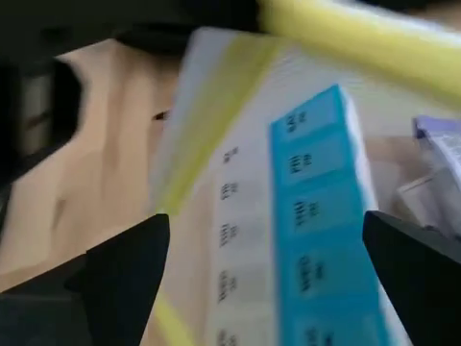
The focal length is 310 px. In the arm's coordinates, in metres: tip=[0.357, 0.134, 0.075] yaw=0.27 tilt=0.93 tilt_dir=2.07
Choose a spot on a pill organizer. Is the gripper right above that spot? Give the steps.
Pill organizer: at (318, 221)
Spot straight below the gripper: (287, 254)
Gap right in the picture ~ 0.015 m
Gap up in the picture ~ 0.012 m
Picture right, in the arm's axes = (cos(yaw), sin(yaw)) = (cos(0.27), sin(0.27)) = (0.964, 0.267)
Picture up, in the arm's axes = (-sin(yaw), cos(yaw)) = (-0.267, 0.964)
Move = gap right * picture right + gap up * picture up = 0.015 * (0.964, 0.267) + 0.012 * (-0.267, 0.964) = (0.011, 0.016) m
Target = tip + move = (0.357, 0.134) + (0.011, 0.016) = (0.368, 0.150) m
Distance to move = sqrt(0.011**2 + 0.016**2) = 0.019 m
Lined up (within 0.02 m)? 0.019 < 0.02, so yes
